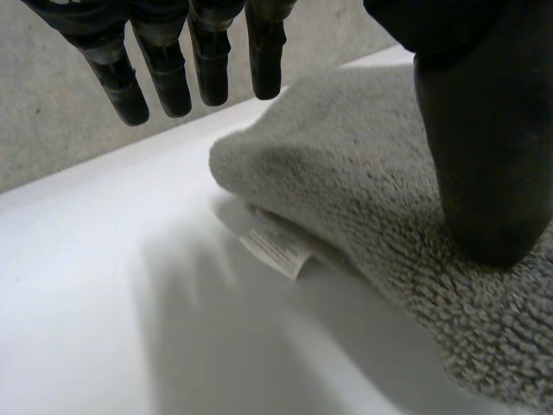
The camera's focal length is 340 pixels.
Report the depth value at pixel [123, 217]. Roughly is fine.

approximately 0.34 meters

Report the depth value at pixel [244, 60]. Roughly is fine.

approximately 0.67 meters

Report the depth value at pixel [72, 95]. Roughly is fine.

approximately 0.56 meters

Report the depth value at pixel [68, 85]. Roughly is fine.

approximately 0.55 meters

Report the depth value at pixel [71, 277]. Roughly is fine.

approximately 0.28 meters

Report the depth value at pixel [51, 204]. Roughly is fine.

approximately 0.43 meters

